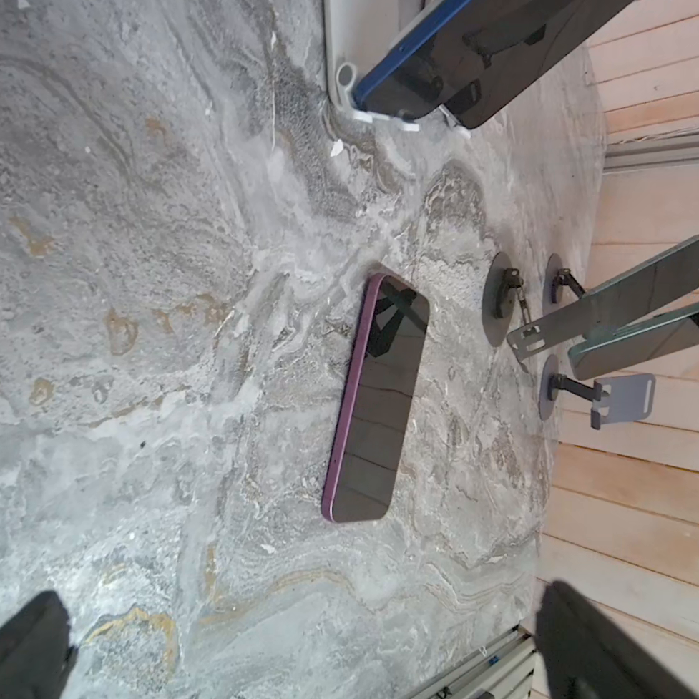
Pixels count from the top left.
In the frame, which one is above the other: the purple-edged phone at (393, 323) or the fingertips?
The purple-edged phone at (393, 323).
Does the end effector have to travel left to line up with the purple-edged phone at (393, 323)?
No.
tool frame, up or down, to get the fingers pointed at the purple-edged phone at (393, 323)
Down.
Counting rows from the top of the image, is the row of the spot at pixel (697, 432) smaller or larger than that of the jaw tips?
Smaller.
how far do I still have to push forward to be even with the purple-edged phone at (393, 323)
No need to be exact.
22cm.
